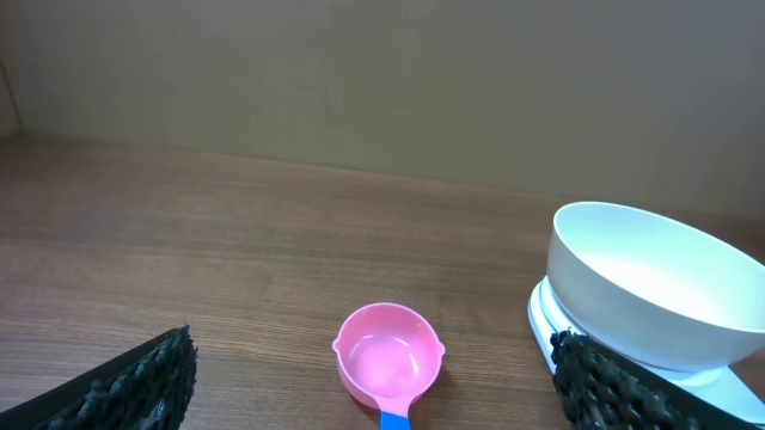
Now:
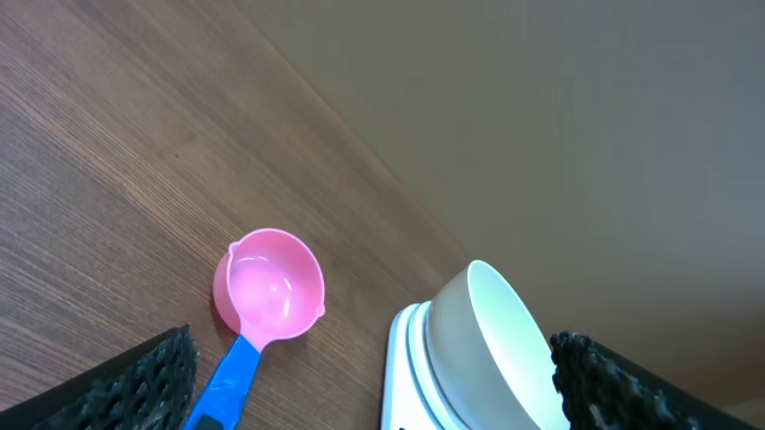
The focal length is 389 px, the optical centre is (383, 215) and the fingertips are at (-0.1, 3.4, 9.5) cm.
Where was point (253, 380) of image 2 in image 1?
out of view
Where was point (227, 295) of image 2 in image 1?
[354, 386]
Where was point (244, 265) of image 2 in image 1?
[359, 351]
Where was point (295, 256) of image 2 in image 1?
[394, 317]
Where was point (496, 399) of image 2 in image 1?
[651, 322]
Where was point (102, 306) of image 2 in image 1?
out of view
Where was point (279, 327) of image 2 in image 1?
[416, 384]
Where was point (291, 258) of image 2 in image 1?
[392, 321]
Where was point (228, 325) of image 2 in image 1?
[373, 407]
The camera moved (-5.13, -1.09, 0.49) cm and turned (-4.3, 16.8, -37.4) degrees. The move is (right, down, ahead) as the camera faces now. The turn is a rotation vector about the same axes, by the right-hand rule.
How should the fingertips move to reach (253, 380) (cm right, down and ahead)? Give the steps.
Same point in image 1: out of view, so can't triangulate
Estimated depth ≈ 24.0 cm
Right of the camera = (x − centre x) × depth ÷ focal length = (253 − 383) × 24.0 ÷ 389 = -8.0 cm
Down from the camera = (y − centre y) × depth ÷ focal length = (380 − 215) × 24.0 ÷ 389 = 10.2 cm
From the fingertips = (right, down, depth) − fingertips = (-8.0, 10.2, 24.0) − (-0.1, 3.4, 9.5) = (-7.9, 6.8, 14.5) cm
Between the fingers? no
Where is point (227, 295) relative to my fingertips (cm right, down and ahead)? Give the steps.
Same point in image 1: (354, 386)
Lens distortion: small
With the camera's turn undone = (354, 386) rotated by (4.3, -16.8, 37.4) degrees = (144, 276)
Shift in x = 144 − 227 = -83 px
Pixels from centre = 144 − 383 = -239 px
Depth = (focal length × move right − pixels from centre × move ahead) ÷ shift = (389 × (-5.13) − (-239) × 0.49) ÷ (-83) = (-1995.57 − (-117.11)) ÷ (-83) = -1878.46 ÷ (-83) = 22.6 cm
Right of the camera = (x − centre x) × depth ÷ focal length = (227 − 383) × 22.6 ÷ 389 = -9.1 cm
Down from the camera = (y − centre y) × depth ÷ focal length = (295 − 215) × 22.6 ÷ 389 = 4.6 cm
From the fingertips = (right, down, depth) − fingertips = (-9.1, 4.6, 22.6) − (-0.1, 3.4, 9.5) = (-9.0, 1.2, 13.1) cm
Between the fingers? no
